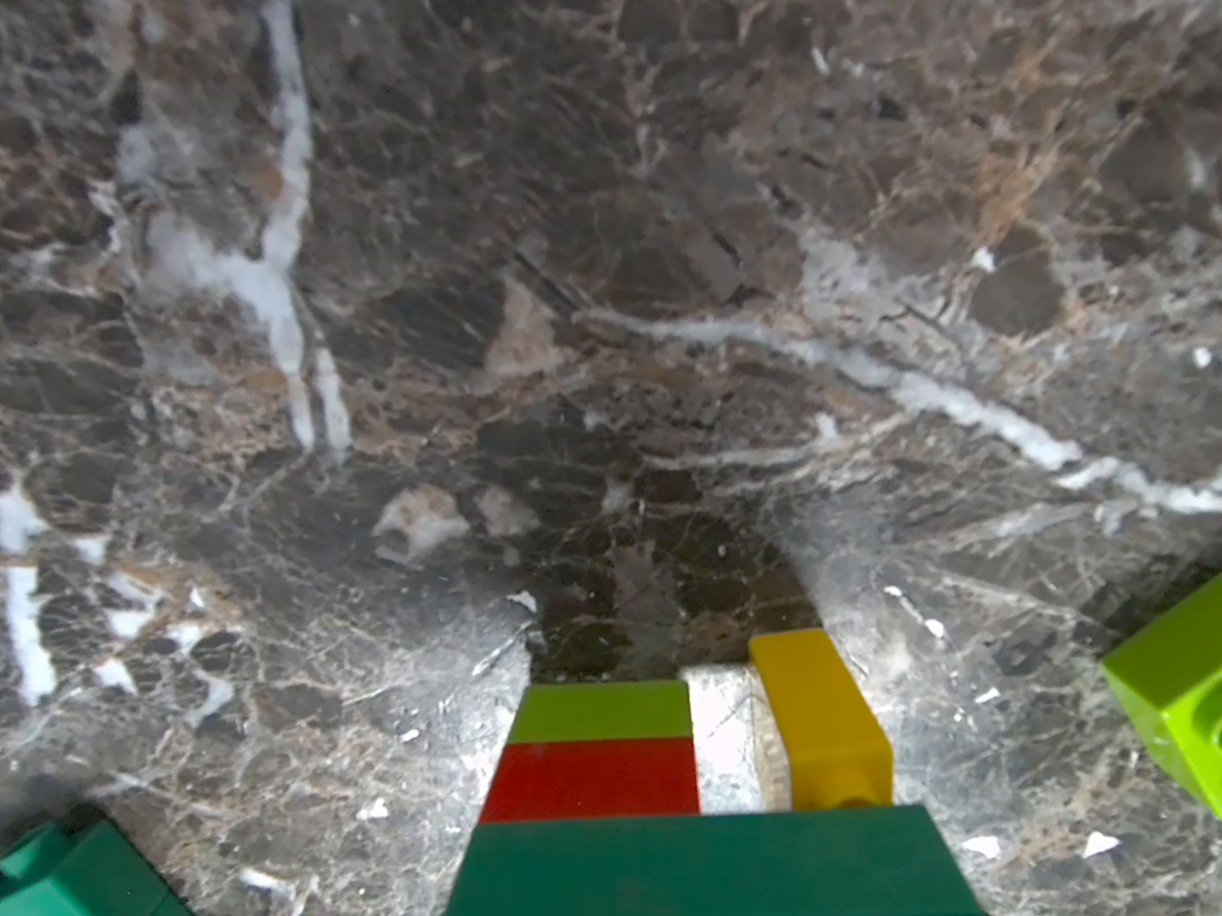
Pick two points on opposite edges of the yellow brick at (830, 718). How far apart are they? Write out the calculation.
Real size ≈ 1.5 cm
Edge pixels: (779, 732), (868, 708)
Size in pixels = √((868 − 779)² + (732 − 708)²) = 92 px
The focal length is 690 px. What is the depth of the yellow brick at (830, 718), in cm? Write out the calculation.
Depth = focal length × real size ÷ size in pixels = 690 × 1.5 ÷ 92 = 11.2 cm
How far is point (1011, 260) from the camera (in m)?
0.12
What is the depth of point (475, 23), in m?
0.10
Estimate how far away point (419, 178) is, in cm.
10.7
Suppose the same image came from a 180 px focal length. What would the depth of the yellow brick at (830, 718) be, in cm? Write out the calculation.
Depth = focal length × real size ÷ size in pixels = 180 × 1.5 ÷ 92 = 2.9 cm
